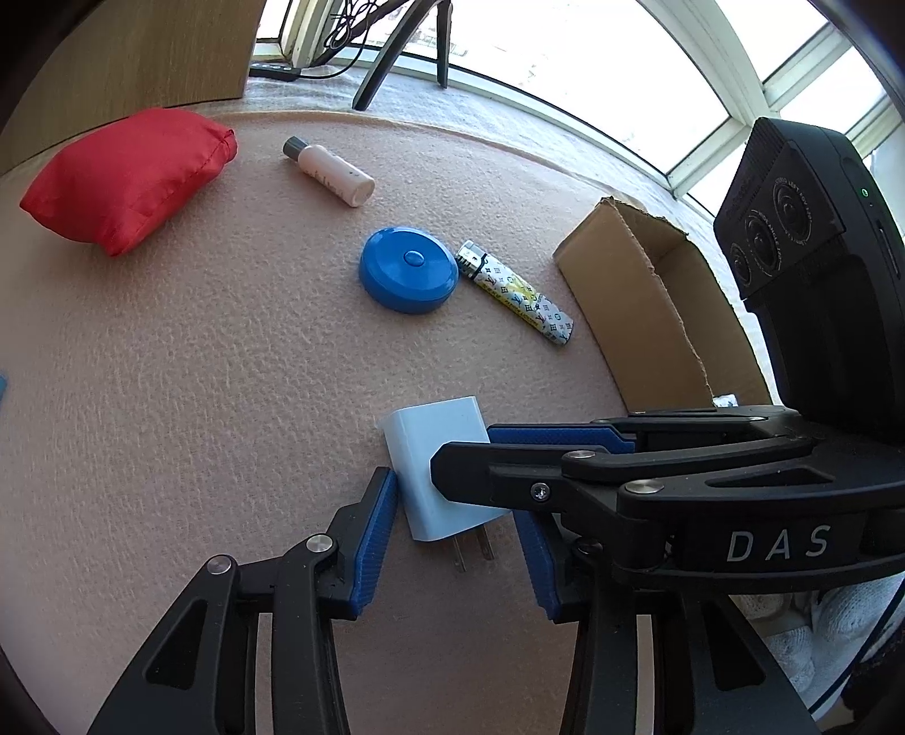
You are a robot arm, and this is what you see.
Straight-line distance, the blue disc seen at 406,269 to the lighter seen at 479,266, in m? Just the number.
0.047
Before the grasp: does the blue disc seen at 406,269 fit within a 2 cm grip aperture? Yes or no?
no
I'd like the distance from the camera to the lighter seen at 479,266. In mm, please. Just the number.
184
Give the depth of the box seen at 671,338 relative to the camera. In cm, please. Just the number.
16.7
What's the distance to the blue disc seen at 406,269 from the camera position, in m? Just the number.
0.156
